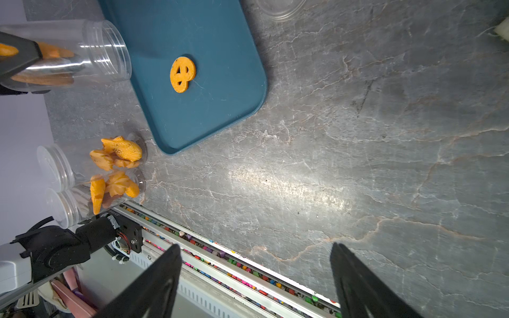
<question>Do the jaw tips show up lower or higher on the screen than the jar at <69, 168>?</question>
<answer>lower</answer>
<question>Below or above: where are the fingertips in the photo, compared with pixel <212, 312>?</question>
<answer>above</answer>
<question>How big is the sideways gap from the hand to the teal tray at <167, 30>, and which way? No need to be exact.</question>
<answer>left: 0.13 metres</answer>
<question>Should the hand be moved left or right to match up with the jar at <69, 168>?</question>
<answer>left</answer>
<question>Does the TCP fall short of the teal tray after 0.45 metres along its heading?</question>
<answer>no</answer>
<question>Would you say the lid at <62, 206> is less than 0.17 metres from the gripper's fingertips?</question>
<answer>no</answer>
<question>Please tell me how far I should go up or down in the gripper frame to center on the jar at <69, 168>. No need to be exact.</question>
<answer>down: 0.04 metres</answer>
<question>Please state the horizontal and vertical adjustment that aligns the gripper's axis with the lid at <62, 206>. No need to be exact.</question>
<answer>left: 0.28 metres and down: 0.09 metres</answer>
